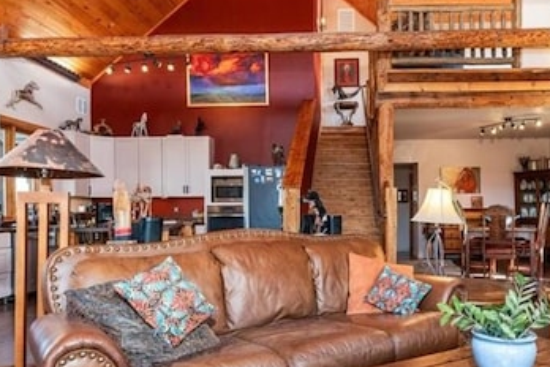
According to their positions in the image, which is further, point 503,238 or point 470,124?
point 470,124

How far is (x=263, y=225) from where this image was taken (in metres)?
6.86

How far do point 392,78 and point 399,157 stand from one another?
12.2 feet

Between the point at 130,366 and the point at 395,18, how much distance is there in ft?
17.8

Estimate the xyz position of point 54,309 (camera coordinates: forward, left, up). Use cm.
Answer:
(228, 98, -57)

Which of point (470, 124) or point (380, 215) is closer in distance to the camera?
point (380, 215)

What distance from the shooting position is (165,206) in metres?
7.84

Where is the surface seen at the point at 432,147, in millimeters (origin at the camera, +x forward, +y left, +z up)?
(9299, -3151, 704)

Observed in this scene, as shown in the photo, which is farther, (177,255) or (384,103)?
(384,103)

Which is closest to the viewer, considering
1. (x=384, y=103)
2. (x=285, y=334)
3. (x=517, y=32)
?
(x=285, y=334)

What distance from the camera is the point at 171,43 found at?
5569 millimetres

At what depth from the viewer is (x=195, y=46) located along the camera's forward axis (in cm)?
557

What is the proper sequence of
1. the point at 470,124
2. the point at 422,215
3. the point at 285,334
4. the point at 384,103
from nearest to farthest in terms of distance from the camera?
the point at 285,334 → the point at 422,215 → the point at 384,103 → the point at 470,124

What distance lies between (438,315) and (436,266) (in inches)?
85.2

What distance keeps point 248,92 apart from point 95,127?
2.58 metres

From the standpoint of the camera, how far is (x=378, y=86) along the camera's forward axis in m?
5.95

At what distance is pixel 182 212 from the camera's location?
25.7 ft

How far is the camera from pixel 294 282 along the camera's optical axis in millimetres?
2784

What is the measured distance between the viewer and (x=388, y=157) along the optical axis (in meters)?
5.64

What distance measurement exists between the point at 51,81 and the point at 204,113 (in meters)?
2.18

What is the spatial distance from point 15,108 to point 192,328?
18.1 feet

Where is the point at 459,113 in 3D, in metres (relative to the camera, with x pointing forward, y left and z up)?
(6.53, -2.59, 0.98)

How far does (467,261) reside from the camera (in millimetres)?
5816
